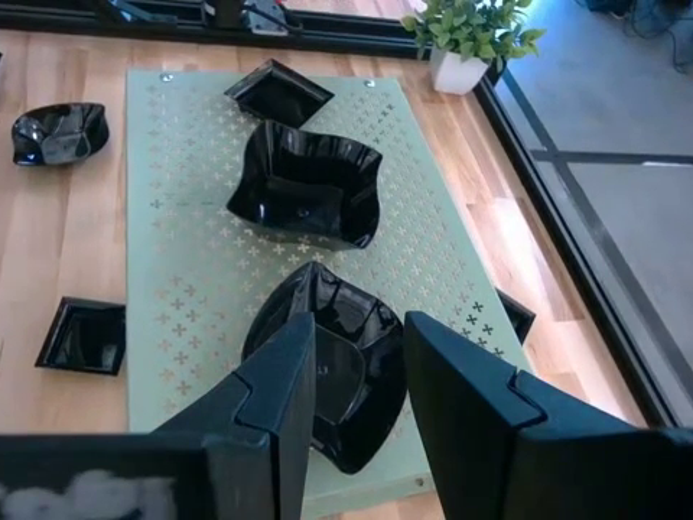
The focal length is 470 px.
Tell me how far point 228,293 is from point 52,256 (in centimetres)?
24.5

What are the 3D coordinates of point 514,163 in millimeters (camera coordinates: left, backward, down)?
(-225, -642, -129)

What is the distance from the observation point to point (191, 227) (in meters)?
0.29

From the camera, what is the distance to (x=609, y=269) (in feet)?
5.98

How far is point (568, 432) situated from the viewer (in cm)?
6.0

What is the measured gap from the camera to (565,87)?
98.55 inches

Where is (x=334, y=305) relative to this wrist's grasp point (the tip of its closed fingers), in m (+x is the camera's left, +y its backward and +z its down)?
(0.012, -0.146, 0.006)

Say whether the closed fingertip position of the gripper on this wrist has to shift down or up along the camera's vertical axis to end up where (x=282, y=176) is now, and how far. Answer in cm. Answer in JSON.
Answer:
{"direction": "up", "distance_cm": 7.4}

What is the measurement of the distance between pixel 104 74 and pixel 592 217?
1.92 metres

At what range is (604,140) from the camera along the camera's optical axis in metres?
2.30

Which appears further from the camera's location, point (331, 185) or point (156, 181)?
point (331, 185)

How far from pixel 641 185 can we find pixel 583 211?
16.63 inches

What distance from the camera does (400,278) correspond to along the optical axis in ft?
1.01

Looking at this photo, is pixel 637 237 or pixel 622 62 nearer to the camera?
pixel 637 237

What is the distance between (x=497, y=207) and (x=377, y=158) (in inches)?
12.79

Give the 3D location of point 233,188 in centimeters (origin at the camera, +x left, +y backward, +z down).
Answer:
(7.6, -31.3, -4.8)

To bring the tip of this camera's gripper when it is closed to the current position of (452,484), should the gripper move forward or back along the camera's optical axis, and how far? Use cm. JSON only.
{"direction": "back", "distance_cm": 2.9}

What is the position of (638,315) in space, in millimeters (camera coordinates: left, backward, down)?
(-1045, -1725, 199)

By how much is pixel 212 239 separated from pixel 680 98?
325.6 centimetres

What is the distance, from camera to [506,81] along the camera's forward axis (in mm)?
2407

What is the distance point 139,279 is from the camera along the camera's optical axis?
0.26 m

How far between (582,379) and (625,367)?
5.3 cm

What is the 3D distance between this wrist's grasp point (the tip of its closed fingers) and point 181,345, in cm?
16.7

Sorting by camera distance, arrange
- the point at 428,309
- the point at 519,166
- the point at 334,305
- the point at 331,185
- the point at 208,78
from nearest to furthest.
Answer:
1. the point at 334,305
2. the point at 428,309
3. the point at 331,185
4. the point at 208,78
5. the point at 519,166

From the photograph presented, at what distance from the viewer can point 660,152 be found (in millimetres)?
2365

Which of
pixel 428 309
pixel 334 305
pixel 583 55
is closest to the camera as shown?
pixel 334 305

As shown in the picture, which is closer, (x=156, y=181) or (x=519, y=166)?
(x=156, y=181)
